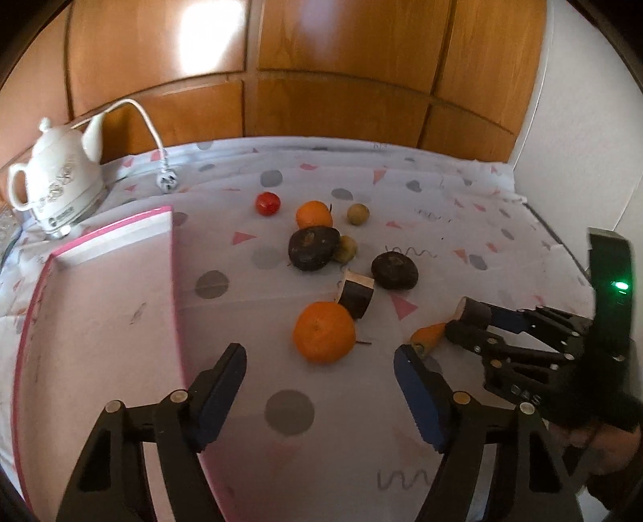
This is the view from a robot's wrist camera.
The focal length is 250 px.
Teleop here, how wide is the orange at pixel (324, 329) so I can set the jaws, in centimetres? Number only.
4.0
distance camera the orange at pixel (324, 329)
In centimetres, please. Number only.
14.8
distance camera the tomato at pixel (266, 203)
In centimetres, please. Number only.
26.0
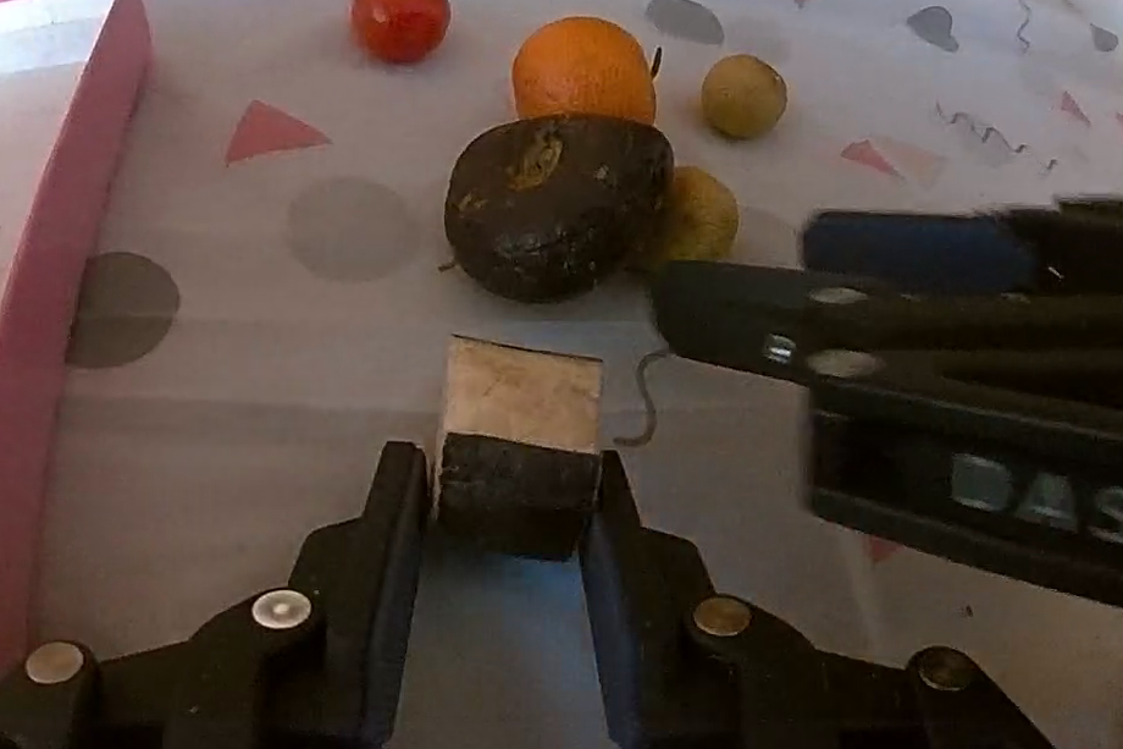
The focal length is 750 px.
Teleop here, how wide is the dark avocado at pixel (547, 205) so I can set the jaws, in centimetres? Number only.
4.4
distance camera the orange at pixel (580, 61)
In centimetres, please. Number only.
17.3
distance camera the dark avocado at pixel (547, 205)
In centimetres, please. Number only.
14.3
